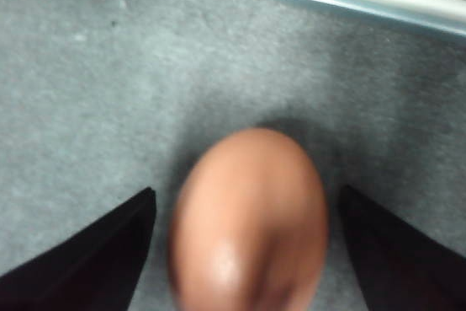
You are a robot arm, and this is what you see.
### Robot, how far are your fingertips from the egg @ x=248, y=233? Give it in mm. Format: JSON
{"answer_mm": 32}

